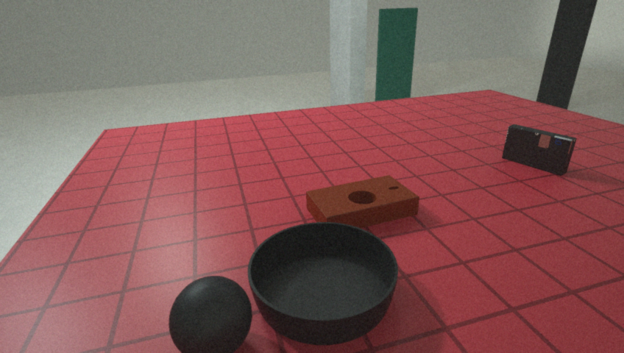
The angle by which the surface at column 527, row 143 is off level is 90 degrees.
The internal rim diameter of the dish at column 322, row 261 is 84 mm.
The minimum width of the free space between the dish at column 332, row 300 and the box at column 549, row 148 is 238 mm.
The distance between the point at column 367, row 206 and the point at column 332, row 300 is 91 mm.
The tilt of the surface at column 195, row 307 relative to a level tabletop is 34 degrees.
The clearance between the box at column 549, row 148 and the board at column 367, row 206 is 157 mm.
